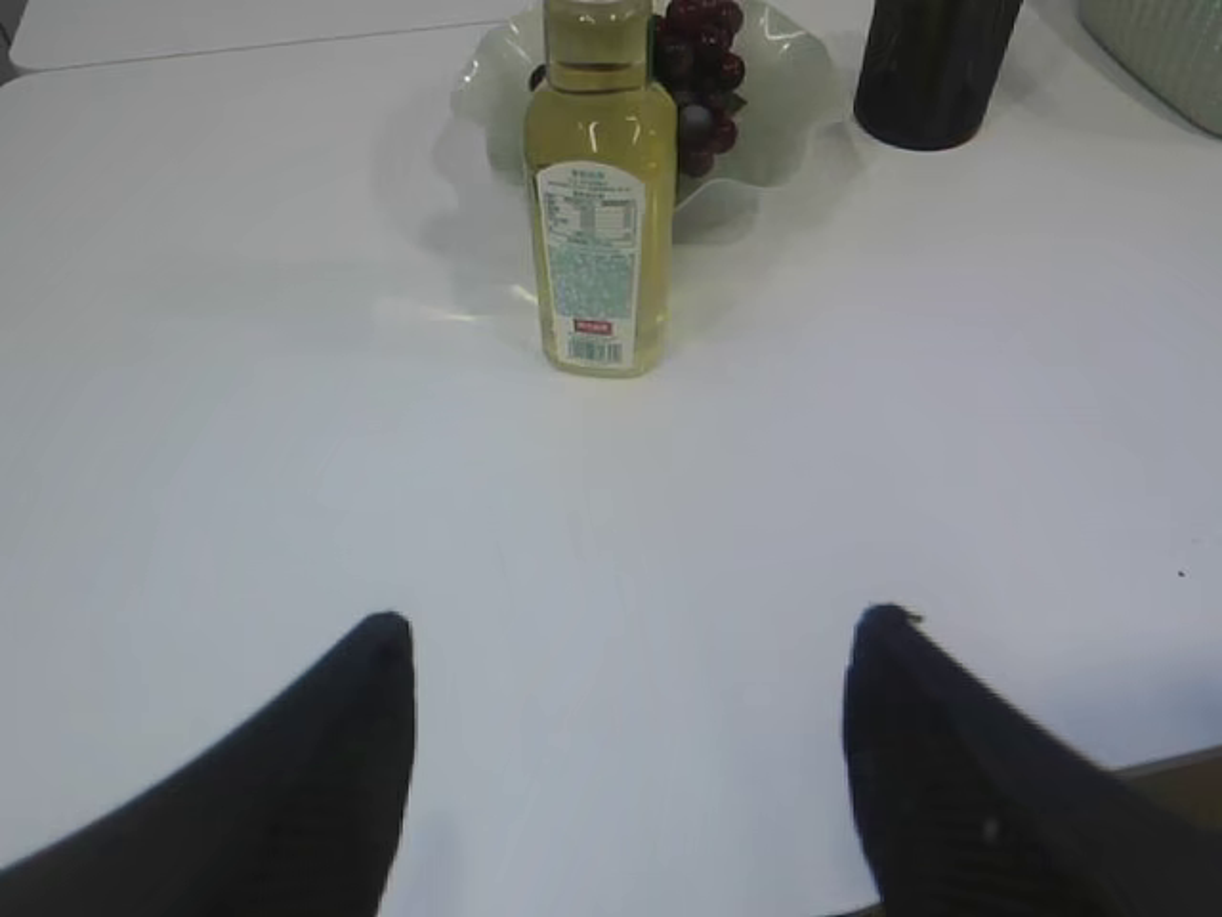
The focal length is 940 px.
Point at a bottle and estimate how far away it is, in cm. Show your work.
Location: (604, 201)
Edges: (527, 189), (676, 189)
Size in pixels = 676 - 527 = 149 px
Actual size ≈ 6.2 cm
Depth = focal length × actual size / size in pixels = 940 × 6.2 / 149 = 39.1 cm
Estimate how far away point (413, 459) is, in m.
0.435
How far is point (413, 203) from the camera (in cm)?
55.0
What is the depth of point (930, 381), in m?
0.460
